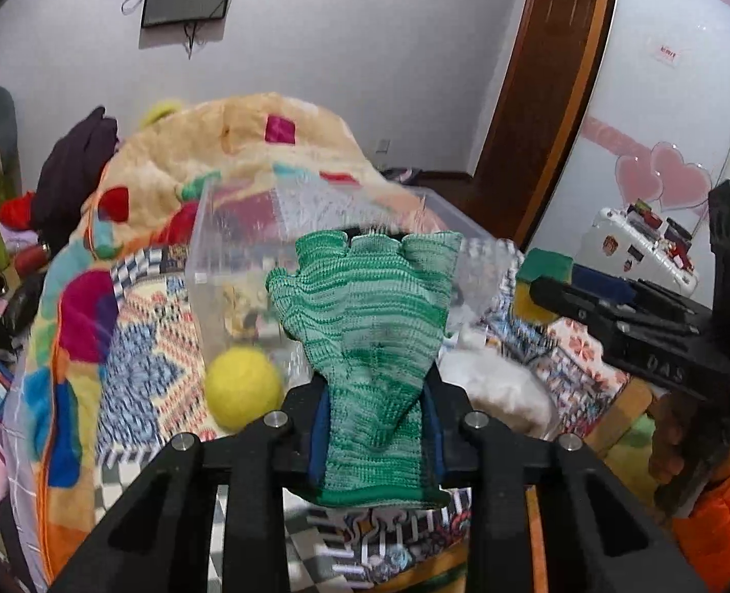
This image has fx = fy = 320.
estimated 3D distance, the sponge at column 549, row 263 to the spot at column 284, row 482	19.0 centimeters
measured depth of the yellow ball	14.9 centimeters
green knit glove (x, y)	column 373, row 320
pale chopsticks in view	Nope
